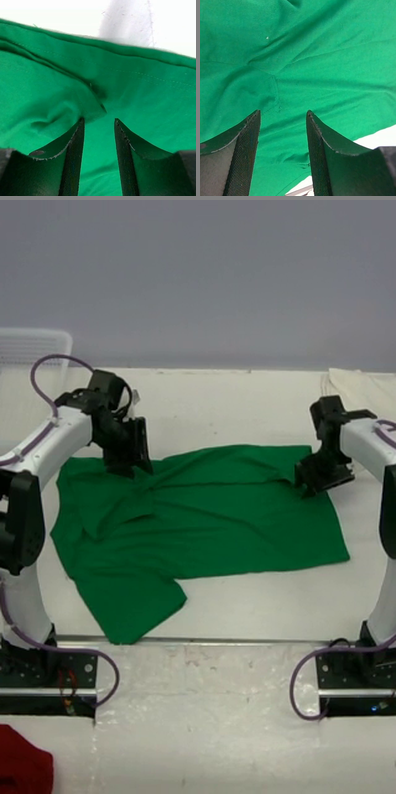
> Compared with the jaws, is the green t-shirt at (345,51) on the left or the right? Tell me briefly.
My answer: right.
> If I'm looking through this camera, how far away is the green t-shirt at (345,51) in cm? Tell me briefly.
Close to 23 cm.
